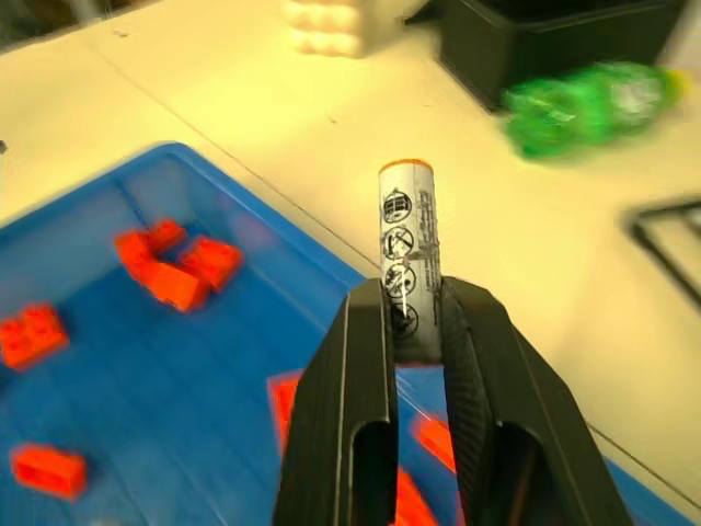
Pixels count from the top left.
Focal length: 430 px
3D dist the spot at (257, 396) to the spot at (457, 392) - 17.9 centimetres.
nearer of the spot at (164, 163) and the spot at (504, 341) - The spot at (504, 341).
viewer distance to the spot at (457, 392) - 7.4 centimetres.
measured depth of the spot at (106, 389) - 24.1 centimetres.
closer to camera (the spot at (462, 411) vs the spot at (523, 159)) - The spot at (462, 411).
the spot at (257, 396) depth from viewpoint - 23.3 centimetres.
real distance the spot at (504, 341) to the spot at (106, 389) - 24.2 centimetres.
